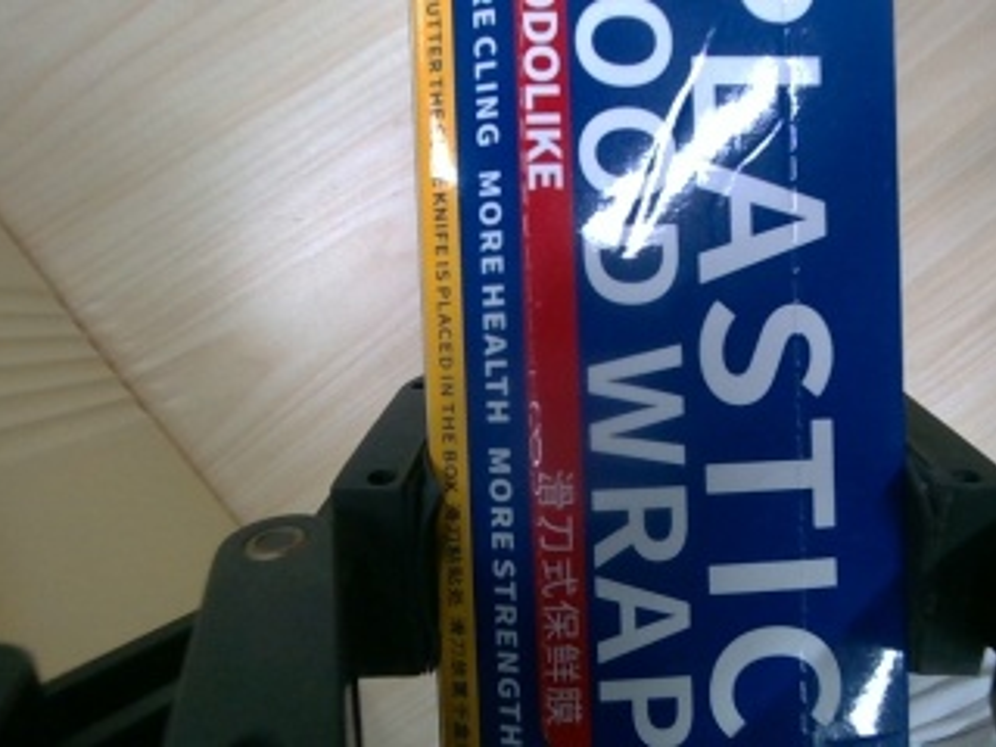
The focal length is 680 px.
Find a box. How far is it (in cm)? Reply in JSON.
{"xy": [658, 228], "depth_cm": 7.8}
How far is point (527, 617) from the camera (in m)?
0.078
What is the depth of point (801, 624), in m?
0.079
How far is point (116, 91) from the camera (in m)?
0.242
